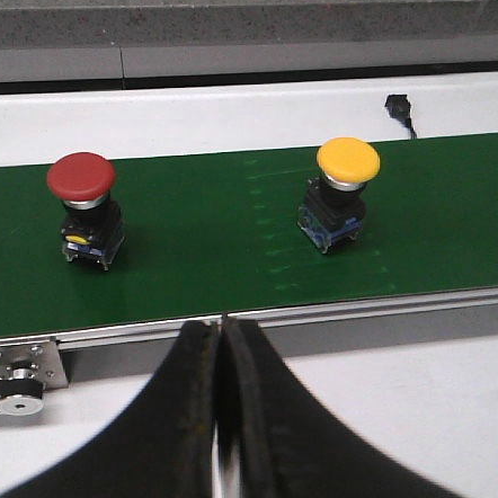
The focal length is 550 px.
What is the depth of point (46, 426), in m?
0.37
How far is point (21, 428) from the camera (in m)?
0.37
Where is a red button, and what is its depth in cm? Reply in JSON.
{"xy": [81, 176], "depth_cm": 31.7}
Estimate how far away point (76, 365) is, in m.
0.40
